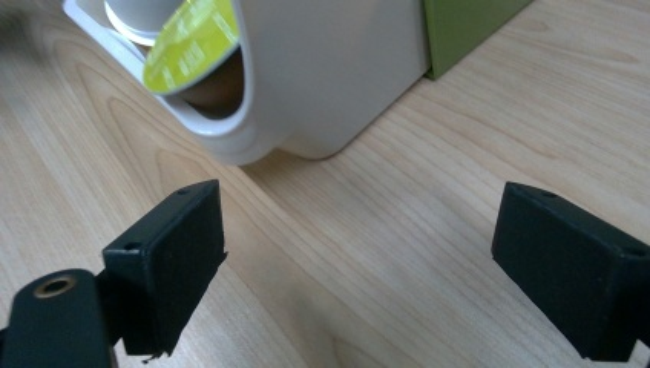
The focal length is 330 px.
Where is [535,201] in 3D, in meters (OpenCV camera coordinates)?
(0.051, 0.004, 0.079)

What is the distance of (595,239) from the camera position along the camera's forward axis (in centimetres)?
6.4

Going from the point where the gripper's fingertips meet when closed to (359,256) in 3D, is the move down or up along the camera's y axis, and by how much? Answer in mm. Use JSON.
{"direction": "down", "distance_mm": 21}

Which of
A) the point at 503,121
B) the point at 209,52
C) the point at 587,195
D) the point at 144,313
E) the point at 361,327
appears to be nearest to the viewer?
the point at 144,313

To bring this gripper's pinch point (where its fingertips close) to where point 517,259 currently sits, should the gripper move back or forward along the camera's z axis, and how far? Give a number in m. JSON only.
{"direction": "back", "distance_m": 0.028}

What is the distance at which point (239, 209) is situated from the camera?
0.15 metres

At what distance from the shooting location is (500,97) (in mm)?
177

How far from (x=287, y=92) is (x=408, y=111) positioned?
0.296ft

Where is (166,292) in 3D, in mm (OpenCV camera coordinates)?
(-31, 21, 65)

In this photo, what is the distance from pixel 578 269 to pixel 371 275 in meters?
0.07

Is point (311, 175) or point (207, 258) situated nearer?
point (207, 258)

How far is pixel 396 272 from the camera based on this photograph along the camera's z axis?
0.13 m

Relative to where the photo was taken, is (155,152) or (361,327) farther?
(155,152)

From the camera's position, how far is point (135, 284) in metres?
0.06

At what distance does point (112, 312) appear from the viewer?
2.42 inches

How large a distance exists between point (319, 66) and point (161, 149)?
0.344 feet

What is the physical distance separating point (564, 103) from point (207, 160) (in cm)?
18.6

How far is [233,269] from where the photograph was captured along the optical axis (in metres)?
0.14

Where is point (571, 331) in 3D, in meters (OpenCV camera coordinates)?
(0.052, 0.031, 0.070)

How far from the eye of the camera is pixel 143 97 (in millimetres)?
194

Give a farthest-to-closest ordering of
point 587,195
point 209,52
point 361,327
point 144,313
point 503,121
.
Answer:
point 503,121, point 587,195, point 361,327, point 209,52, point 144,313

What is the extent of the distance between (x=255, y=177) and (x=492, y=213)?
0.11 metres

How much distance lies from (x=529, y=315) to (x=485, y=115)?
98 mm

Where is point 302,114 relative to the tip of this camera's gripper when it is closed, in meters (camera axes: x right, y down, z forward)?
(-0.017, -0.034, 0.007)

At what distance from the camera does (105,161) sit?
0.17 m

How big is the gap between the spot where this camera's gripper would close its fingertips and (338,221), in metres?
0.03
